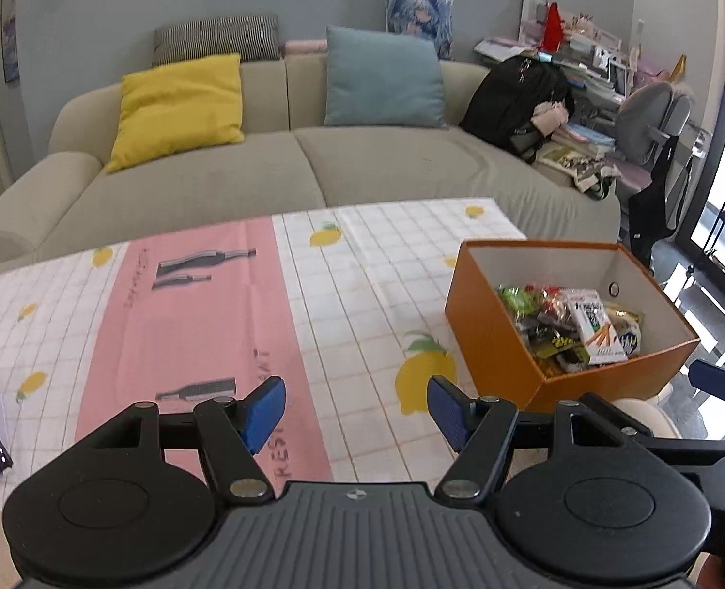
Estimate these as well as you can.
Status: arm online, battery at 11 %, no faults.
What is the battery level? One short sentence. The battery is at 11 %.
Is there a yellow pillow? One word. Yes
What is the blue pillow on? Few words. The beige sofa
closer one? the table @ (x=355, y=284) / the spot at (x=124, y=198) the table @ (x=355, y=284)
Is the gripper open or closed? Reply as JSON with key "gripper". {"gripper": "open"}
